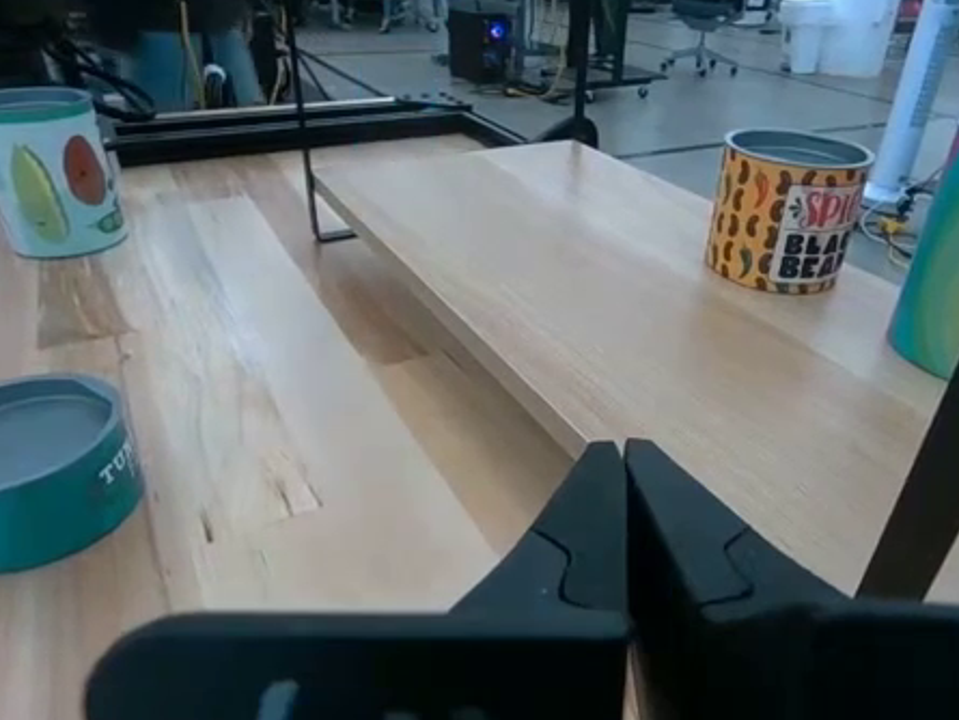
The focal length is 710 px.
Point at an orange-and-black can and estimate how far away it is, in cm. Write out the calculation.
Position in the image: (789, 186)
Endpoints: (715, 198), (853, 224)
Size in pixels = √((853 - 715)² + (224 - 198)²) = 140 px
Actual size ≈ 6.1 cm
Distance from the camera = focal length · actual size / size in pixels = 710 · 6.1 / 140 = 30.9 cm
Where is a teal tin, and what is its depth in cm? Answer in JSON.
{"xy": [9, 468], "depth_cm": 22.7}
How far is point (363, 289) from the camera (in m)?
0.407
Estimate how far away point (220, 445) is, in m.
0.283
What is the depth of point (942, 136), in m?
3.431
